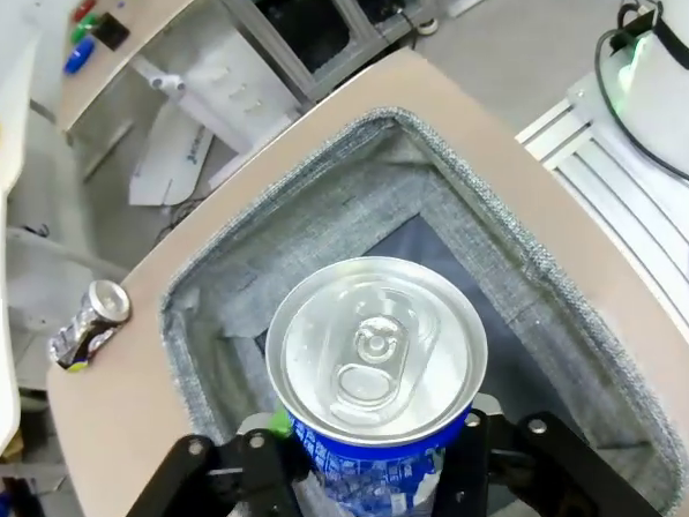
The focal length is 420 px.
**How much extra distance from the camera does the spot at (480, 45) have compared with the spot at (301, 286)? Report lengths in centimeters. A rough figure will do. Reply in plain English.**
Just about 126 cm.

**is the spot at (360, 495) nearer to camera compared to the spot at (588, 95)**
Yes.

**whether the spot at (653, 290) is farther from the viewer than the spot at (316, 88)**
No.

